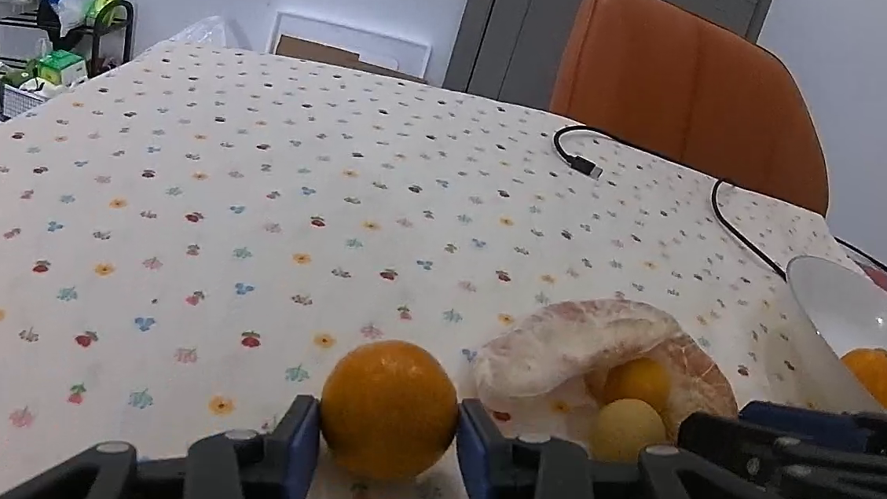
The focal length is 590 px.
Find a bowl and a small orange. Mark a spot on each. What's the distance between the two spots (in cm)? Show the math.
Bowl: pixel (845, 311), depth ≈ 30.1 cm
Small orange: pixel (387, 400), depth ≈ 13.6 cm
Offset across the image ≈ 30.2 cm
Depth offset = 30.1 - 13.6 = 16.5 cm
Distance = √(offset across the image² + depth offset²) = √(30.2² + 16.5²) = 34.4 cm
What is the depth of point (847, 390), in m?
0.201
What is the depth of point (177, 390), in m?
0.166
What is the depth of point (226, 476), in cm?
8.6
